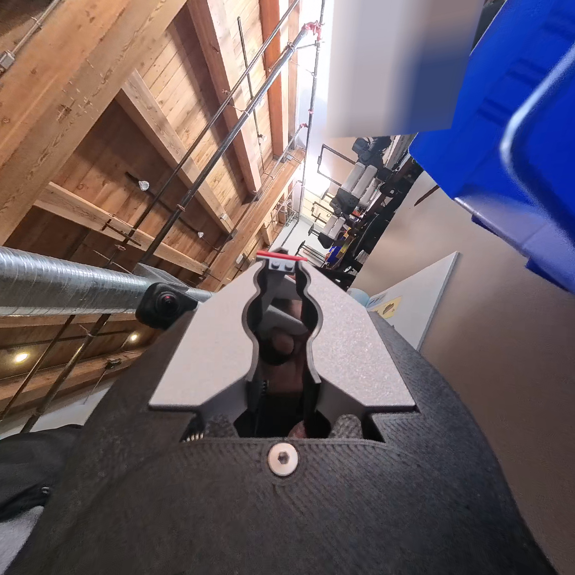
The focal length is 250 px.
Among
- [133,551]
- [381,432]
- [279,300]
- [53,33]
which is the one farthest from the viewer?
[53,33]

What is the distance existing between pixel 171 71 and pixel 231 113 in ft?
3.650

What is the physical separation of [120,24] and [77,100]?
542 millimetres

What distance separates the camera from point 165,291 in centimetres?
25.7

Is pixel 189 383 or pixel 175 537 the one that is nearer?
pixel 175 537

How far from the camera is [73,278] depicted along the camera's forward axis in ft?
6.572

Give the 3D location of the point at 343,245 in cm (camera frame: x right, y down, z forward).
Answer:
(61.2, -46.7, 281.0)

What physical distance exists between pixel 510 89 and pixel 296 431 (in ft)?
1.113

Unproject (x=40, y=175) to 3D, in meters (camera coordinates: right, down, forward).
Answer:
(-1.628, -0.734, 1.631)

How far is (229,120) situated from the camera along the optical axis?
3.941 metres

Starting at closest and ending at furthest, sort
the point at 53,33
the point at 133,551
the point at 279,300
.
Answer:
the point at 133,551, the point at 279,300, the point at 53,33

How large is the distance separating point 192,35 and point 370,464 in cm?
406.2

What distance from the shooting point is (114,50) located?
5.268 feet

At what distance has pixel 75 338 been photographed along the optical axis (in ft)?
12.375

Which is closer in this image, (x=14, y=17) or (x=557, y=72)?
(x=557, y=72)

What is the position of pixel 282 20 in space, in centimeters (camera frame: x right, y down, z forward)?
(-7.1, -332.3, 313.3)

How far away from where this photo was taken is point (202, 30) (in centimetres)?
270.8

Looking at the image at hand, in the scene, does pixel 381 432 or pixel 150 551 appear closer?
pixel 150 551

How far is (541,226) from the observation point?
95 millimetres

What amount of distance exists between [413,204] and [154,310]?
0.556 m

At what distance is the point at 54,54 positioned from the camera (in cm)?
148.6

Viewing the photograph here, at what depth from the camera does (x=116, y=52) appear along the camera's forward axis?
161.7 cm

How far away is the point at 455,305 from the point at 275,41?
16.651ft
